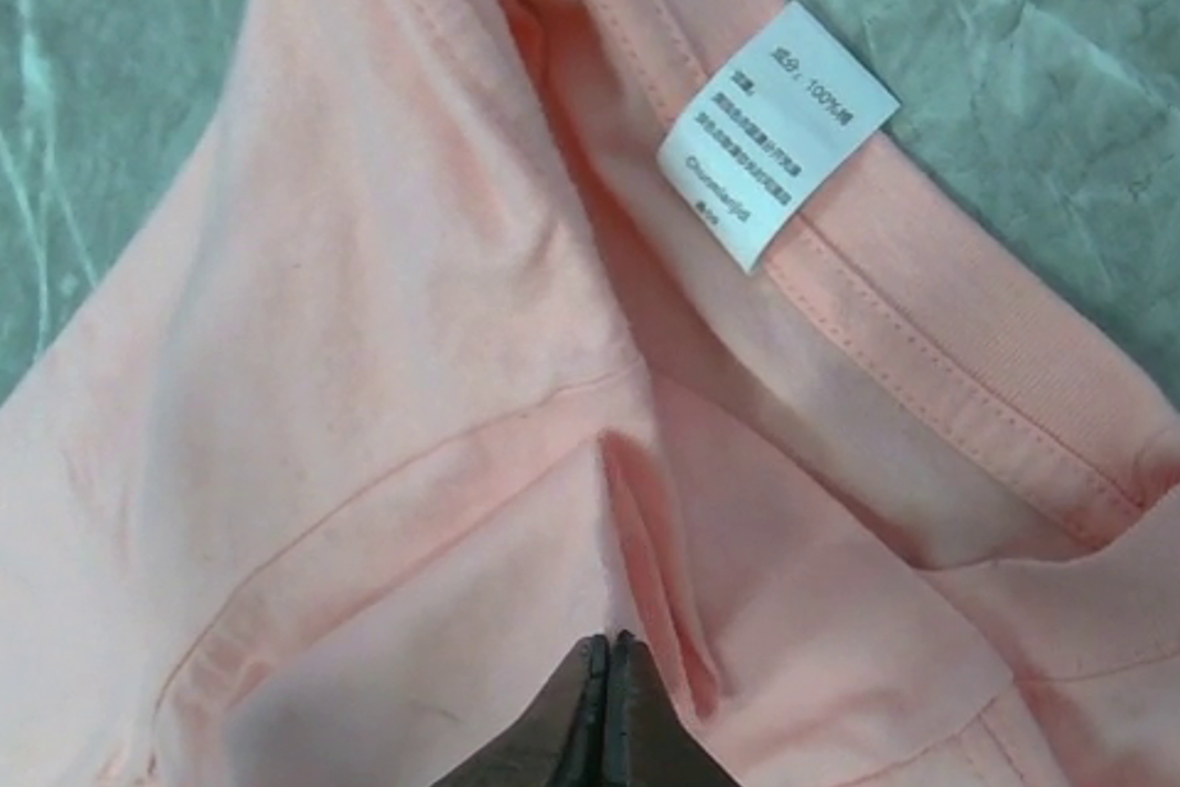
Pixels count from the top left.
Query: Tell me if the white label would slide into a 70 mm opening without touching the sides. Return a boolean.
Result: True
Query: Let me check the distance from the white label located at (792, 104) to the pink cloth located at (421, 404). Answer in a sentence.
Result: The distance from the white label located at (792, 104) to the pink cloth located at (421, 404) is 87 mm.
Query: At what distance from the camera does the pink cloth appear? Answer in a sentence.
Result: In this image, the depth of the pink cloth is roughly 189 mm.
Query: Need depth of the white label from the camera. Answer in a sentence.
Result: The camera sees the white label at a depth of 152 mm.
